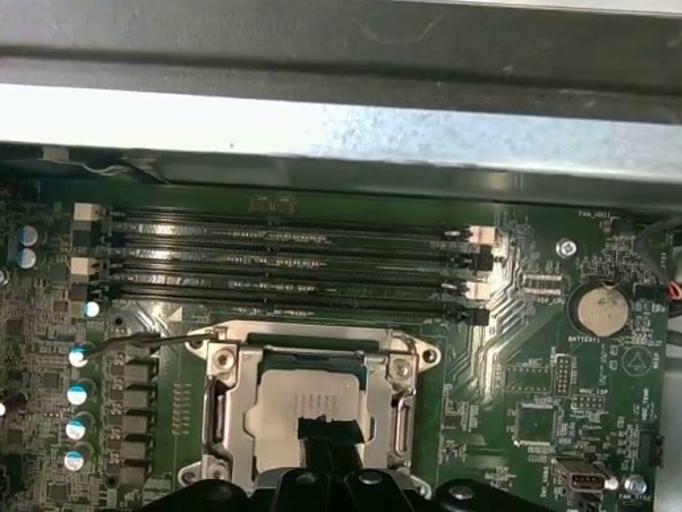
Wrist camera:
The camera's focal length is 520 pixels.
The span of the round coin battery from edge to edge is 0.024 m.
